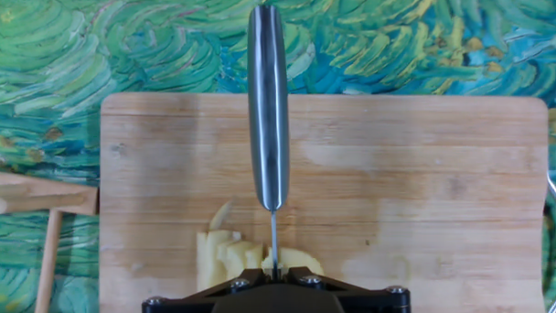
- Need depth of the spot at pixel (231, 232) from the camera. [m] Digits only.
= 0.314
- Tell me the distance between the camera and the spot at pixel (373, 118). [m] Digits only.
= 0.315
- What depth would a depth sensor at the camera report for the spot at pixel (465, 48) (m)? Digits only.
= 0.335
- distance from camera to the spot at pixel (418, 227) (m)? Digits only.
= 0.313
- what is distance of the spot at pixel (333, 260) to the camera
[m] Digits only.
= 0.312
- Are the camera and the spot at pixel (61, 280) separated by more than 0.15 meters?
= yes
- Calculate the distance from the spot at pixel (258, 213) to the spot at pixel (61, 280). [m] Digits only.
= 0.136
